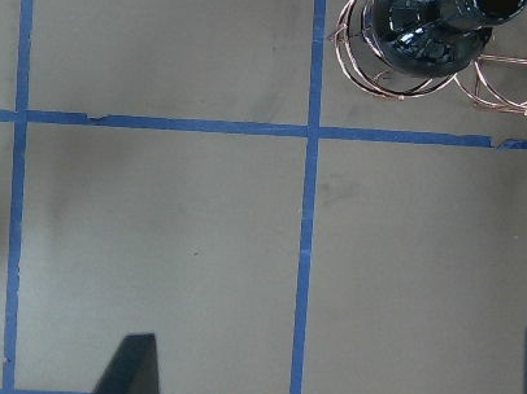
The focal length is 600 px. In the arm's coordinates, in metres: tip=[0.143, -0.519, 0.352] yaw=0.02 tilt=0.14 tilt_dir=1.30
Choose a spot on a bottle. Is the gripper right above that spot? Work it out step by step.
Bottle: pixel (432, 12)
Spot straight below the gripper: (291, 198)
Gap right in the image ≈ 0.070 m
Gap up in the image ≈ 0.118 m
Image right, in the arm's axes = (cos(yaw), sin(yaw)) = (cos(0.02), sin(0.02)) = (1.000, 0.020)
Image up, in the arm's axes = (-sin(yaw), cos(yaw)) = (-0.020, 1.000)
Move = gap right · image right + gap up · image up = 0.070 · (1.000, 0.020) + 0.118 · (-0.020, 1.000) = (0.068, 0.119) m
New position = tip + move = (0.143, -0.519) + (0.068, 0.119) = (0.211, -0.400) m
Length of the move = √(0.068² + 0.119²) = 0.137 m
Lined up (within 0.02 m)? 0.137 ≥ 0.02, so no
